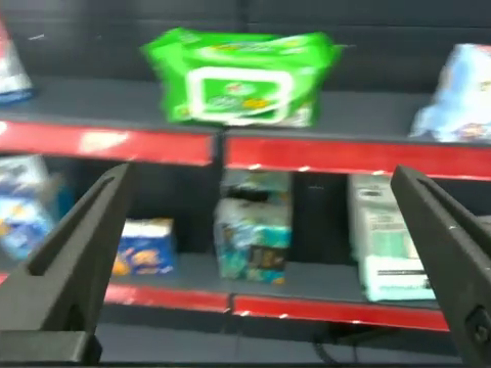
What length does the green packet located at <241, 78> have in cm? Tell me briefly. The physical length of the green packet located at <241, 78> comes to roughly 19.6 centimetres.
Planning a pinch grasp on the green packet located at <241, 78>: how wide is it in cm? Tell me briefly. Side to side, the width of the green packet located at <241, 78> is about 11.1 centimetres.
